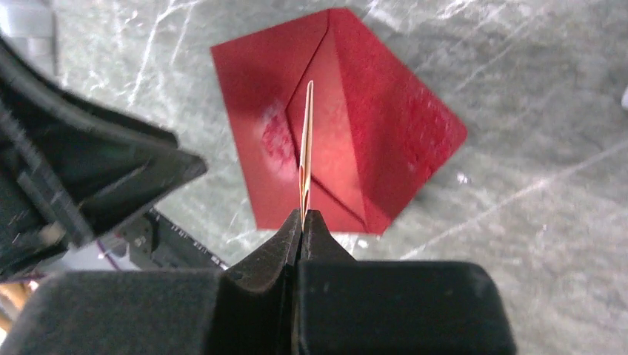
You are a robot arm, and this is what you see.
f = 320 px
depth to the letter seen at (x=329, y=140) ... 23.8 cm
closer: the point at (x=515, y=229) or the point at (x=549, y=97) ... the point at (x=549, y=97)
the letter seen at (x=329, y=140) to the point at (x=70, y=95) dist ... 17.1 cm
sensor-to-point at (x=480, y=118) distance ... 18.9 cm
